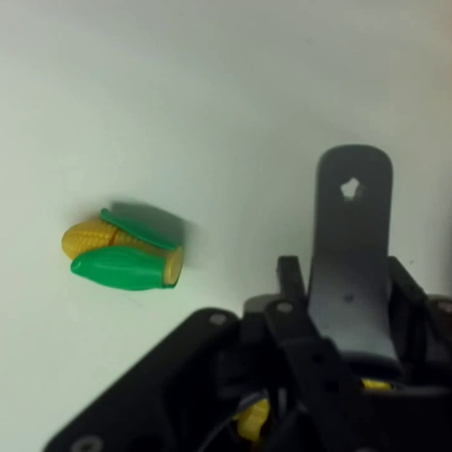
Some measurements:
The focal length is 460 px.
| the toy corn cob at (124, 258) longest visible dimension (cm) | 7.8 |
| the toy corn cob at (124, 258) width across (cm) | 4.3 |
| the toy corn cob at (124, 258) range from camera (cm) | 28.1 |
